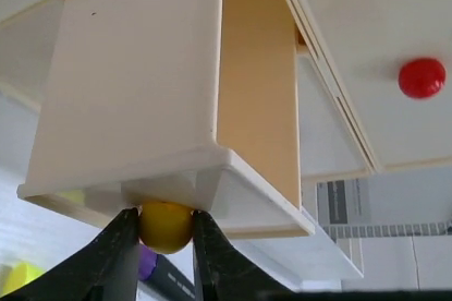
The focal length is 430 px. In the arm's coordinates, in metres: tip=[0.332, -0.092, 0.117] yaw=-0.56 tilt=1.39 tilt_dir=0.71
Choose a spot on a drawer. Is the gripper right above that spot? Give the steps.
Drawer: pixel (171, 106)
Where the gripper would land: (163, 219)
Error right in the image: about -0.036 m
Error up in the image: about 0.020 m
Image right, in the arm's axes = (cos(yaw), sin(yaw)) = (cos(-0.56), sin(-0.56)) = (0.847, -0.531)
Image up, in the arm's axes = (-sin(yaw), cos(yaw)) = (0.531, 0.847)
Move = error right * image right + error up * image up = -0.036 * (0.847, -0.531) + 0.020 * (0.531, 0.847) = (-0.020, 0.036) m
Target = tip + move = (0.332, -0.092) + (-0.020, 0.036) = (0.312, -0.056) m
Distance to move = sqrt((-0.020)^2 + 0.036^2) = 0.041 m
Lined up (within 0.02 m)? 0.041 >= 0.02, so no
